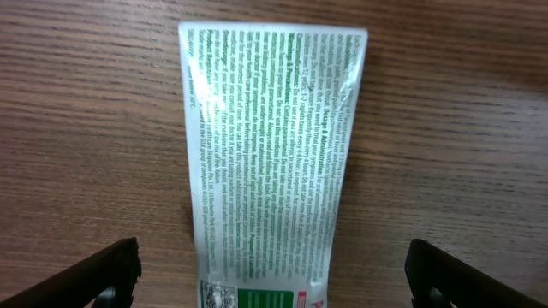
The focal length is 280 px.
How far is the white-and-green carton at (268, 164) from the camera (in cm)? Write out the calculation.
Actual span ~ 4.8 cm
Edges: (188, 164), (345, 164)
Span in the image = 345 - 188 = 157 px
Distance = focal length * actual span / span in the image = 280 * 4.8 / 157 = 8.6 cm
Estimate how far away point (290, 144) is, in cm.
8.3
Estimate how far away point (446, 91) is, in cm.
10.3
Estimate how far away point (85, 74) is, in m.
0.11
